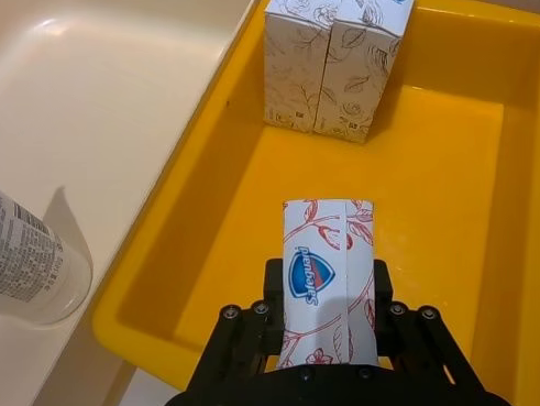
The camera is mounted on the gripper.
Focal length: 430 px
<question>Where in the image can you see a red-marked carton?</question>
<answer><328, 267></answer>
<question>What distance is the spot at pixel <76, 196> from the camera at? Write numbers in words.</question>
<answer>three hundred six millimetres</answer>
<question>Does this frame include the small yellow bin? True or false?</question>
<answer>true</answer>
